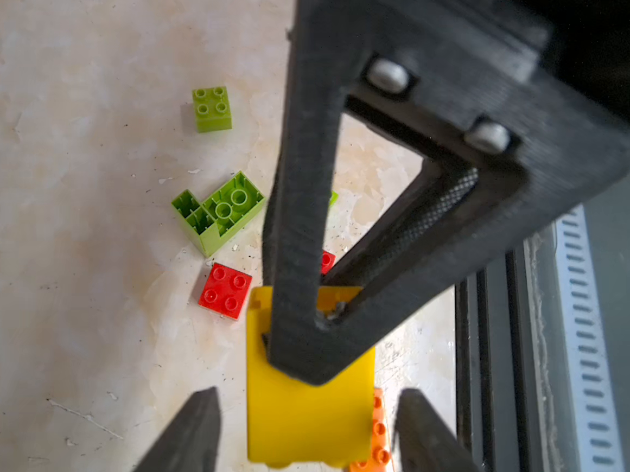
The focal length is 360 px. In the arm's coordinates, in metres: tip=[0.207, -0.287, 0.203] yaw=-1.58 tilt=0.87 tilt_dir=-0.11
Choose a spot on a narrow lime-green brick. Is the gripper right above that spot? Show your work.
Narrow lime-green brick: at (211, 104)
Where the gripper would land: (300, 411)
Error right in the picture: about -0.058 m
Error up in the picture: about 0.215 m
Picture right, in the arm's axes = (cos(yaw), sin(yaw)) = (cos(-1.58), sin(-1.58)) = (-0.009, -1.000)
Picture up, in the arm's axes = (-sin(yaw), cos(yaw)) = (1.000, -0.009)
Move = error right * picture right + error up * picture up = -0.058 * (-0.009, -1.000) + 0.215 * (1.000, -0.009) = (0.216, 0.056) m
Target = tip + move = (0.207, -0.287) + (0.216, 0.056) = (0.423, -0.231) m
Distance to move = sqrt(0.216^2 + 0.056^2) = 0.223 m
Lined up (within 0.02 m)? 0.223 >= 0.02, so no
